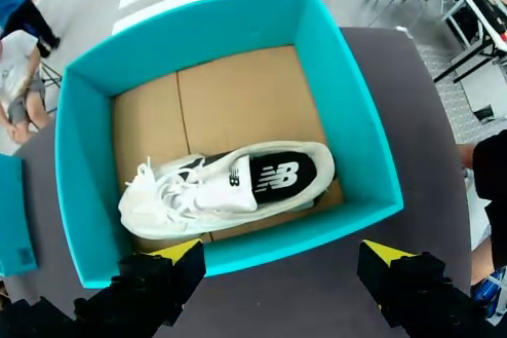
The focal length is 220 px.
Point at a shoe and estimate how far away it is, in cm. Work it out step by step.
Pixel: (198, 194)
Edge pixels: (221, 154), (232, 226)
Span in pixels = sqrt((232 - 221)**2 + (226 - 154)**2) = 73 px
Physical span ~ 7.3 cm
Depth = focal length * physical span / span in pixels = 220 * 7.3 / 73 = 22.0 cm
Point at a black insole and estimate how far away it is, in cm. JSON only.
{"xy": [280, 175], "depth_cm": 27.2}
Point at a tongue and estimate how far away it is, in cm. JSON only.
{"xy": [225, 190], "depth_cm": 20.3}
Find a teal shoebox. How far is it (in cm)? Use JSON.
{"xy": [245, 21], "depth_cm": 25.5}
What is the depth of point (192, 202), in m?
0.21
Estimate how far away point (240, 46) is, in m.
0.31
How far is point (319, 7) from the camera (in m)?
0.21
